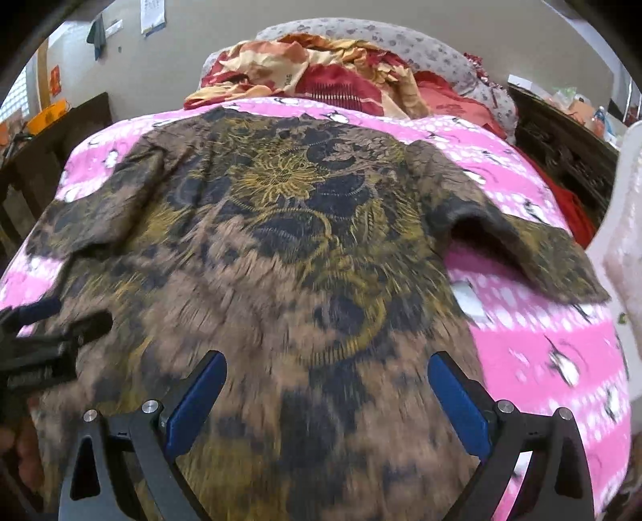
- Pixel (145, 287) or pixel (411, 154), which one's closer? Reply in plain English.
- Pixel (145, 287).
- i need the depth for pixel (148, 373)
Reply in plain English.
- 12.9 centimetres, roughly.
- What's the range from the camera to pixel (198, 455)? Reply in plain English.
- I'd say 10.1 centimetres.
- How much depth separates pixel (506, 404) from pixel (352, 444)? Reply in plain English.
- Pixel (352, 444) sits 5.6 centimetres further back.
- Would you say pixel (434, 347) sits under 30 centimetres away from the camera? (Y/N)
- Y
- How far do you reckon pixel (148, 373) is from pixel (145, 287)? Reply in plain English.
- It's about 7.5 centimetres.
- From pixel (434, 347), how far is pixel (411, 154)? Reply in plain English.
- About 20.6 centimetres, straight-line.
